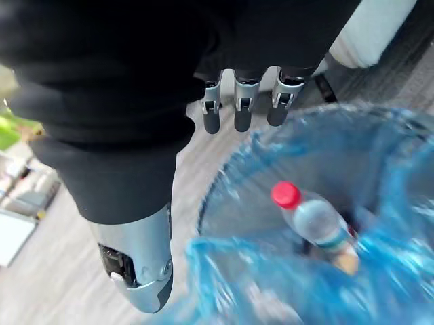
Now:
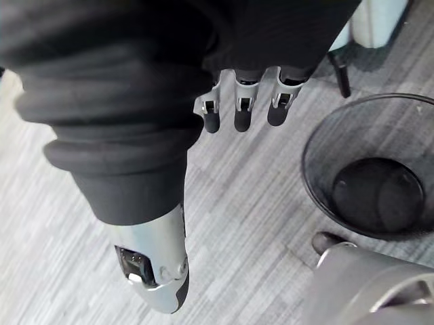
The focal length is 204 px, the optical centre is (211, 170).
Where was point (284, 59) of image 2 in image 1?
on the gripper
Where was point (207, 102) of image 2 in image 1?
on the gripper
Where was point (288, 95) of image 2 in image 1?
on the gripper
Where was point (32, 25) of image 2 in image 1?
on the gripper
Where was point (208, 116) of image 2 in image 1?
on the gripper
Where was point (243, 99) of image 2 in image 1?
on the gripper
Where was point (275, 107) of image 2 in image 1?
on the gripper
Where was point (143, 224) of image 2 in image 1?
on the gripper
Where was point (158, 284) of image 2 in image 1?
on the gripper
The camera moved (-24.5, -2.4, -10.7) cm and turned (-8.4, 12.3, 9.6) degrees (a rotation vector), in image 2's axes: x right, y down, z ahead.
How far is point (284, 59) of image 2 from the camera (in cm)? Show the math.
In image 1: it moves with the camera, so can't triangulate
Estimated depth: about 7.6 cm
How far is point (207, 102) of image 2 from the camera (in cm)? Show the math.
In image 1: it moves with the camera, so can't triangulate
Estimated depth: about 15.3 cm
